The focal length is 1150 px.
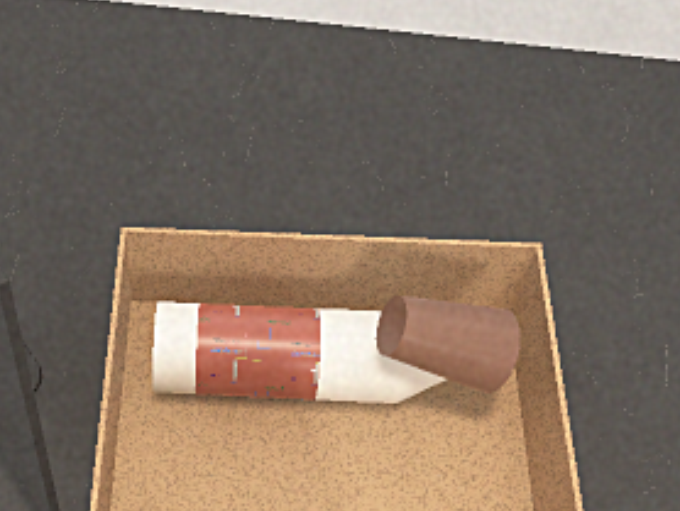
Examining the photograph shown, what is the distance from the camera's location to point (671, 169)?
54.01 inches

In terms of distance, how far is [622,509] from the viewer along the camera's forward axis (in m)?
1.102

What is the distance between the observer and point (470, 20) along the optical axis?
109.88 inches

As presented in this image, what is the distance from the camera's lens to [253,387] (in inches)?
42.40

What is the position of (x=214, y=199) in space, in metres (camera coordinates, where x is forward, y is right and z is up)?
(1.280, -0.140, 0.063)

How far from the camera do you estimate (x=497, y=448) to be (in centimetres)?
112.3

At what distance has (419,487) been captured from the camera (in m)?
1.088

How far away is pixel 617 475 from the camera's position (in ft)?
3.685

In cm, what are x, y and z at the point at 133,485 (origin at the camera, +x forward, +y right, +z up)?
(105.4, -19.2, -21.6)

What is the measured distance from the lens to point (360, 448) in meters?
1.106

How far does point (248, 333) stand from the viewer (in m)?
1.068
